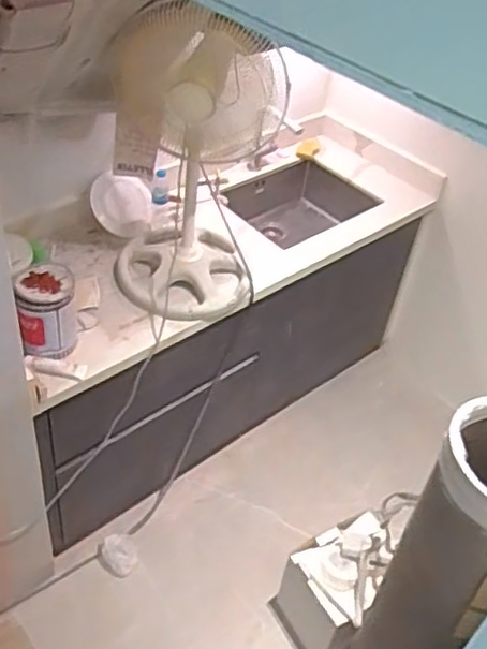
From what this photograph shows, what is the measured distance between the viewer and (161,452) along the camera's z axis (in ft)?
7.50

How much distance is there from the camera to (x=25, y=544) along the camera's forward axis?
6.556 feet

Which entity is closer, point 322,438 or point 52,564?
point 52,564

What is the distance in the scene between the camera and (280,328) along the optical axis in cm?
230.4

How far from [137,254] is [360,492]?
4.106 feet

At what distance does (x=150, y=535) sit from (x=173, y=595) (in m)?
0.21

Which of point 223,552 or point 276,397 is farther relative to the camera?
point 276,397

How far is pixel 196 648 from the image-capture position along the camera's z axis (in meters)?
2.19

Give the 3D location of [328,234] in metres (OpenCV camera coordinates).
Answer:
(0.301, -0.321, 2.381)

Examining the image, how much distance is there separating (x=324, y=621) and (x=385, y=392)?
97.3cm

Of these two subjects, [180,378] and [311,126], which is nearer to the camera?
[180,378]

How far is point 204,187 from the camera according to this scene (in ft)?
7.97

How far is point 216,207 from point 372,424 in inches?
42.39

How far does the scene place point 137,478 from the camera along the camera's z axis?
90.57 inches

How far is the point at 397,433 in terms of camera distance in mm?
2741

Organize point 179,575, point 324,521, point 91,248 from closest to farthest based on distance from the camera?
point 91,248 → point 179,575 → point 324,521

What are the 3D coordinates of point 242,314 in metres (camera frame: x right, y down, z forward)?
(-0.003, -0.033, 2.111)

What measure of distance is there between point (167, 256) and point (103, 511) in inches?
35.27

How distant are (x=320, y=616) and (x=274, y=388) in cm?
76.5

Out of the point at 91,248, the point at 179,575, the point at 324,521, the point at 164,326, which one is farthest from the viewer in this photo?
the point at 324,521

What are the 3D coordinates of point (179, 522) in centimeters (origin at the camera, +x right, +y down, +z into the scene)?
(-22.5, 68.2, 242.6)

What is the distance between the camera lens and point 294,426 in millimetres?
2798

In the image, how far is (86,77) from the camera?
1.59 meters
